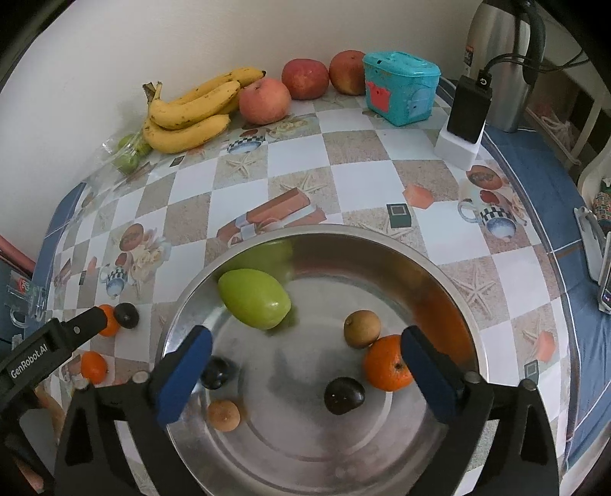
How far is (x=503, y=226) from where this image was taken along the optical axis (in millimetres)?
171

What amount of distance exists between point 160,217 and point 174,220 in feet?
0.097

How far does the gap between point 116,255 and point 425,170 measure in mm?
396

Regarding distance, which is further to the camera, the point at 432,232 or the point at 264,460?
the point at 432,232

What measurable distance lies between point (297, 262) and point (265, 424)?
0.130 m

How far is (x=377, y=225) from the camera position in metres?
0.194

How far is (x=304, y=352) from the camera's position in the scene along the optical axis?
0.539 ft

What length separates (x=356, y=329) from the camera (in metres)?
0.143

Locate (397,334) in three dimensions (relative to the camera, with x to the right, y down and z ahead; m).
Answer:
(0.061, 0.047, 0.141)

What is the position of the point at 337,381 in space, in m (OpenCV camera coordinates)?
(0.021, 0.077, 0.136)

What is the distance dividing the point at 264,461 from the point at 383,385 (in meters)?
0.113

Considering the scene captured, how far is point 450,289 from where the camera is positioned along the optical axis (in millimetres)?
131

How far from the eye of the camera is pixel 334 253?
171 millimetres

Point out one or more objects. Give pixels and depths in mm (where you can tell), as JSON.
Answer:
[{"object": "steel bowl", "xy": [439, 267]}, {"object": "teal container", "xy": [400, 92], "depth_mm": 200}, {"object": "tangerine", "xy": [387, 363], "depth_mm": 125}, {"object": "green mango", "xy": [254, 298], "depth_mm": 152}, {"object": "charger", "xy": [467, 122], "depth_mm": 166}, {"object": "metal flask", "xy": [509, 89]}]

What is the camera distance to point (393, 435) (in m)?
0.126

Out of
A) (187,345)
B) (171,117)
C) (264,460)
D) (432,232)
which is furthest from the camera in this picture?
(171,117)

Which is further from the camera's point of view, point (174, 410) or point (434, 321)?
point (434, 321)

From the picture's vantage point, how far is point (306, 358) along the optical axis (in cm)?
16.2
